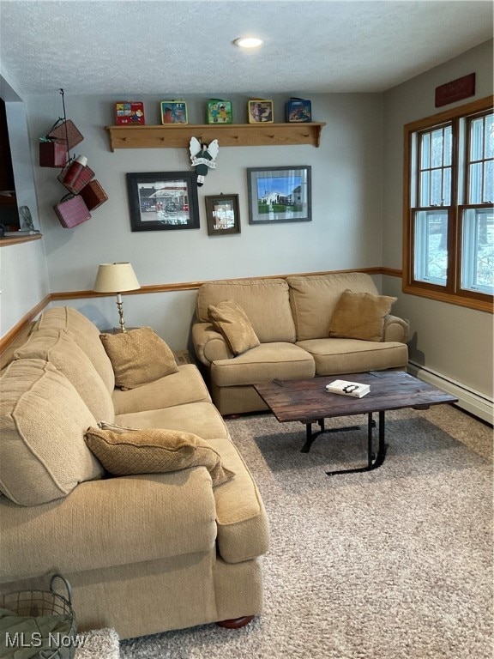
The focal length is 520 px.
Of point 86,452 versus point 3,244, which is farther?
point 3,244

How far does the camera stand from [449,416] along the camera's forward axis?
3.66 meters

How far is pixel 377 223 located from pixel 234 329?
6.33 ft

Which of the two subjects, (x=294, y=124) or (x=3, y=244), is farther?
(x=294, y=124)

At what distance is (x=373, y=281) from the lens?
483cm

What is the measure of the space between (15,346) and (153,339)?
107 cm

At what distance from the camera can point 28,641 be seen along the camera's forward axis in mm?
1487

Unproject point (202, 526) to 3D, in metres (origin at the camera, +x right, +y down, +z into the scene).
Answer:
(-0.14, 0.63, 1.66)

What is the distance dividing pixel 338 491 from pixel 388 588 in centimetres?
74

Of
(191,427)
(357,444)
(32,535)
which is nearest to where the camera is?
(32,535)

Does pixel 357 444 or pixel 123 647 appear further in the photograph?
pixel 357 444

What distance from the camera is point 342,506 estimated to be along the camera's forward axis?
2611 mm

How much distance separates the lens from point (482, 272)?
367cm

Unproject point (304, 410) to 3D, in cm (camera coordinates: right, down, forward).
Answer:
(31, 44, 282)

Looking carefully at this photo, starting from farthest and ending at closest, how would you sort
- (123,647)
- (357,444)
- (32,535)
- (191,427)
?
(357,444)
(191,427)
(123,647)
(32,535)

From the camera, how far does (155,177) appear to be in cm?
430

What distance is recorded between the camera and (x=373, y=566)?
7.11 ft

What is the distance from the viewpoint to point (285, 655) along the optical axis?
177 centimetres

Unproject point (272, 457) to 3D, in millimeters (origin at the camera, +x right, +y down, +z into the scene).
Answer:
(154, 780, 3150)

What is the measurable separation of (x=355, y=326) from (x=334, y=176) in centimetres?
146

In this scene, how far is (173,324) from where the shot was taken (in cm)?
457

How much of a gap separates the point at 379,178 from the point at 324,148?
1.97 feet

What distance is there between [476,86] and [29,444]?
11.4ft
